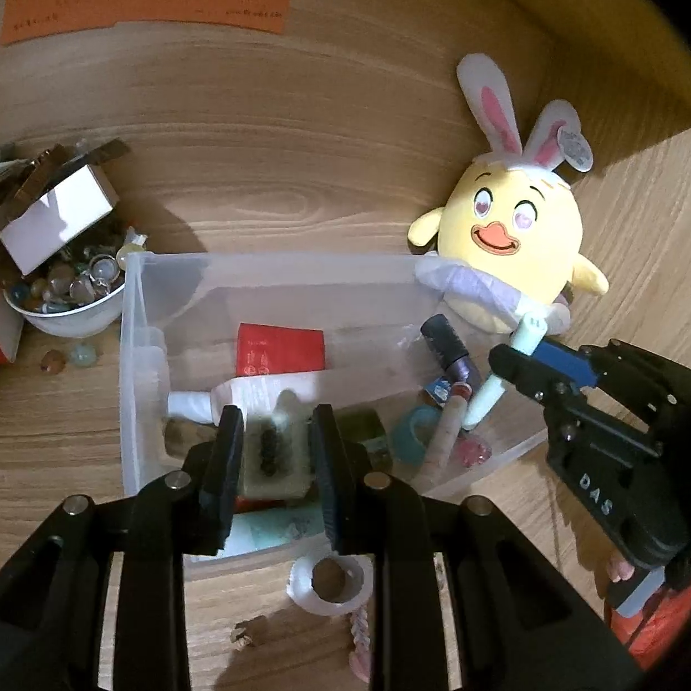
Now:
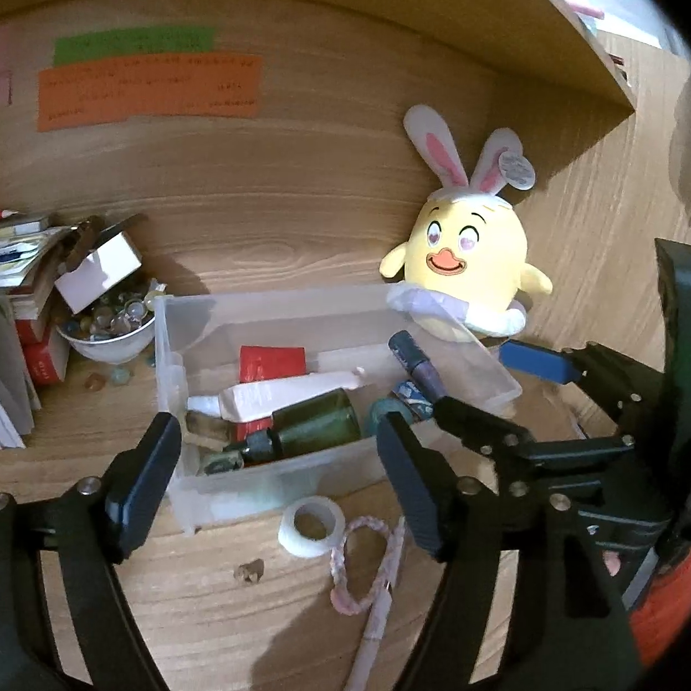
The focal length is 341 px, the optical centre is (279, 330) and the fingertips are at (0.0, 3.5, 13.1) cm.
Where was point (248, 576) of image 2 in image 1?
[248, 637]
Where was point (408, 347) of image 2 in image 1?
[445, 336]
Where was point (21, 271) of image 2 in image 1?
out of view
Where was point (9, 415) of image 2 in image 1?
out of view
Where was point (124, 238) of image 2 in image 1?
[91, 173]
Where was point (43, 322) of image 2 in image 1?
out of view
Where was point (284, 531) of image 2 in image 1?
[294, 584]
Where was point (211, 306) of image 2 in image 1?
[203, 266]
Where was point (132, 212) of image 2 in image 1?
[109, 140]
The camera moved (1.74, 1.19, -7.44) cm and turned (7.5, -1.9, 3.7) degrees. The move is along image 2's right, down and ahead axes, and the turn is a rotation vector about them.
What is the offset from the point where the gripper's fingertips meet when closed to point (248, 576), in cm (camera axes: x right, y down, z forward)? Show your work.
Match in image 1: (248, 637)
Lens distortion: too large to triangulate
Depth: about 16.9 cm
Right of the camera: about -1.9 cm
Down from the camera: about 15.1 cm
Offset = (right, down, depth) - fingertips = (-1.9, 15.1, 16.9) - (0.0, 3.5, 13.1) = (-1.9, 11.6, 3.8) cm
Between the fingers? no
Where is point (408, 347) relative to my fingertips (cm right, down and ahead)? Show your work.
Match in image 1: (445, 336)
Lens distortion: too large to triangulate
Depth: about 32.4 cm
Right of the camera: about 12.9 cm
Down from the camera: about 1.7 cm
Offset = (right, down, depth) - fingertips = (12.9, 1.7, 32.4) - (0.0, 3.5, 13.1) = (12.9, -1.8, 19.3) cm
Between the fingers? no
